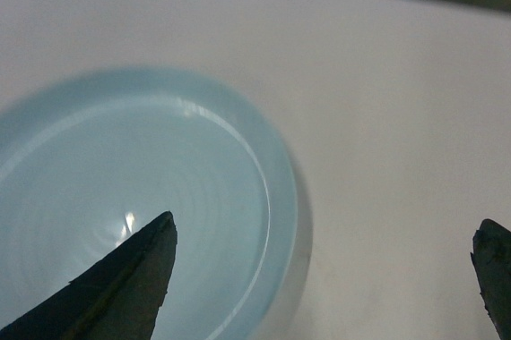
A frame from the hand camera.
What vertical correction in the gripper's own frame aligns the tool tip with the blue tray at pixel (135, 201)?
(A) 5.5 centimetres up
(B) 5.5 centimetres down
B

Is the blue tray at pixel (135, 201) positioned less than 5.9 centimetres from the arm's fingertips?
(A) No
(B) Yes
A

